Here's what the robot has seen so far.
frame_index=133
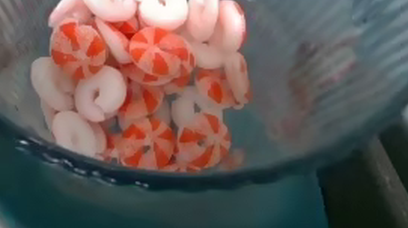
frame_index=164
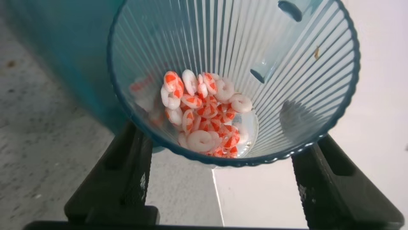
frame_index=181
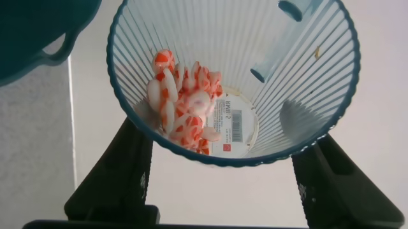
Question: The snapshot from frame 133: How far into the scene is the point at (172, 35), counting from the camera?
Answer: ~13.8 cm

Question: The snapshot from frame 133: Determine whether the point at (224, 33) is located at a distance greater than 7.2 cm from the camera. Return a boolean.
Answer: True

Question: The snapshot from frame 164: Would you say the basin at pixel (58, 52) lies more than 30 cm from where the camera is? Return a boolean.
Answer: False

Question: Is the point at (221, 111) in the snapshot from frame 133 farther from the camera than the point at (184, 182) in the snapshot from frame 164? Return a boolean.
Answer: False

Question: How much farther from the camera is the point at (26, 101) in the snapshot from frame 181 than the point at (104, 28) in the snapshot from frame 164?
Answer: 7.3 cm

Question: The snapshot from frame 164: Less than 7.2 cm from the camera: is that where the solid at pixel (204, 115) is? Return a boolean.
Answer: False

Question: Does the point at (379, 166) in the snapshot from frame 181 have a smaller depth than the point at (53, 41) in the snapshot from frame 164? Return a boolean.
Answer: False

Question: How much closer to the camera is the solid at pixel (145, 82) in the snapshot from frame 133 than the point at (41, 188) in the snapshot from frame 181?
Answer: 24.8 cm

